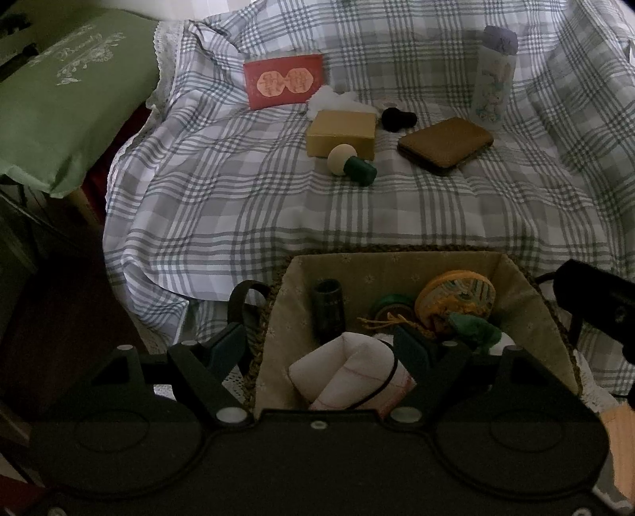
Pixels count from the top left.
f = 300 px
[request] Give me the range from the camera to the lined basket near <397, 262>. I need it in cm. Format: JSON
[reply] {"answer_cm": 27.3}
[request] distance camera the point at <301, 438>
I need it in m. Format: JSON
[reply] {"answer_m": 0.053}
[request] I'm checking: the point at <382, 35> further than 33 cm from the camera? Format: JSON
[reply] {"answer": true}
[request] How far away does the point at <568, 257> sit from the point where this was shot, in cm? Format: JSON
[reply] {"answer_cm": 24.4}
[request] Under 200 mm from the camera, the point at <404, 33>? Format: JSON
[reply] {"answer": false}
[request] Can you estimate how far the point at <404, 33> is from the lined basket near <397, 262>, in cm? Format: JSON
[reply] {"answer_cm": 44.3}
